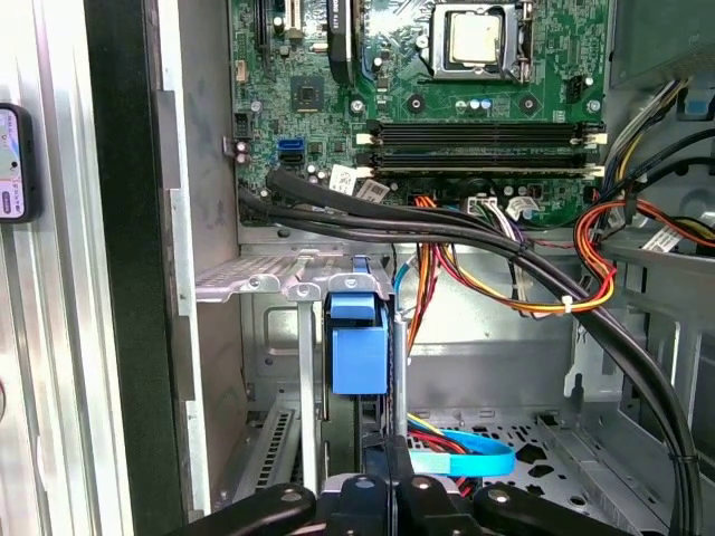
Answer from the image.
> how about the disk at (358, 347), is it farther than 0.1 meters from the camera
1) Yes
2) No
1) Yes
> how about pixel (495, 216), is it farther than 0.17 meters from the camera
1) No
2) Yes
2) Yes
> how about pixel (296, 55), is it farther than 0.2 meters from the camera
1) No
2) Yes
2) Yes
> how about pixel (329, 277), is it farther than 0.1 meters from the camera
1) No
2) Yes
2) Yes
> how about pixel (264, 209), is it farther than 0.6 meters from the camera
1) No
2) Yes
1) No
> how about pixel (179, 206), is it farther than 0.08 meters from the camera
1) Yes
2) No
1) Yes
